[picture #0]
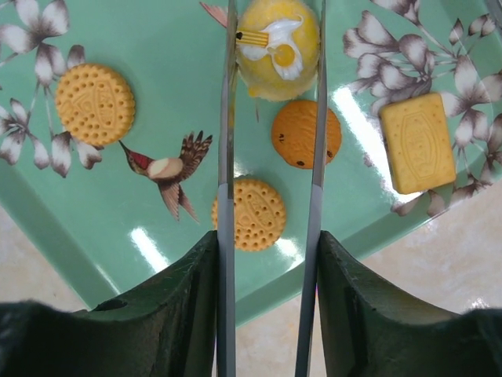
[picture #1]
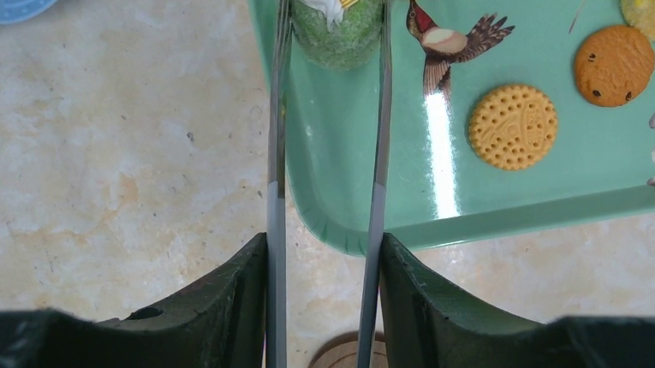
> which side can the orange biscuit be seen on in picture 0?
Left
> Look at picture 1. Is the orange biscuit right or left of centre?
Right
